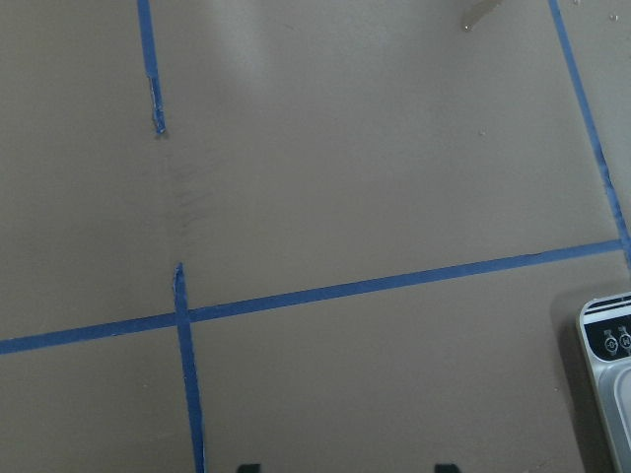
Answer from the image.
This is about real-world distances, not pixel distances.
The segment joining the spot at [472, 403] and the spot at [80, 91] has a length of 410 millimetres.
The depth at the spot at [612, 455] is 367 millimetres.
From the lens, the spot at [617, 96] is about 456 millimetres away.
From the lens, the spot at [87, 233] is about 353 millimetres away.
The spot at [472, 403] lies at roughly 375 millimetres from the camera.
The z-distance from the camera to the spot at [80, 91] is 373 millimetres.
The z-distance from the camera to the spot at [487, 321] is 390 millimetres.
